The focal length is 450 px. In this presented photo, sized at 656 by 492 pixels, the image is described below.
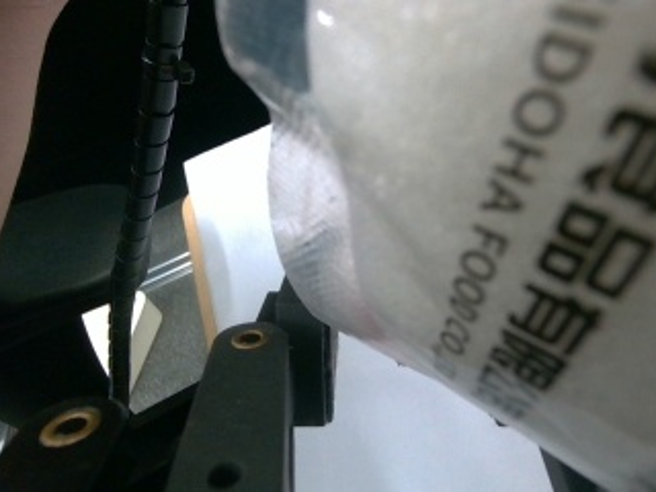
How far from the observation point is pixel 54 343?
0.826 ft

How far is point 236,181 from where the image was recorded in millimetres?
340

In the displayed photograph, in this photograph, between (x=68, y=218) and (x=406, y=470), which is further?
(x=68, y=218)

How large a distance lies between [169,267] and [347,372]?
113.3 centimetres

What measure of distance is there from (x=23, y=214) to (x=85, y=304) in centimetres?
7.4

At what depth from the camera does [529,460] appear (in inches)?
6.76

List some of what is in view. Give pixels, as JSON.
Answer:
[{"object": "plastic pouch", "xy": [583, 206]}]

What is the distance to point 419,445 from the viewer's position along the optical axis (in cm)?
18.9

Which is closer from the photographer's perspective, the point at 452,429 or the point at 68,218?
the point at 452,429

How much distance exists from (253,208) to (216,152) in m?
0.081

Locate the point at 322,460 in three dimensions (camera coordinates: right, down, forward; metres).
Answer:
(-0.002, 0.095, 0.198)

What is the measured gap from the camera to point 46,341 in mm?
247

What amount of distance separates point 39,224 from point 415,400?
8.53 inches

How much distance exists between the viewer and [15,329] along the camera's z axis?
22.3cm

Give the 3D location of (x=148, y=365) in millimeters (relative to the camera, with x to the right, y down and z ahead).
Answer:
(-436, 294, 1124)

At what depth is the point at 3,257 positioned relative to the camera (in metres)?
0.234

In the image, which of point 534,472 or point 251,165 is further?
point 251,165

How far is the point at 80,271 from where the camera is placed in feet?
0.744
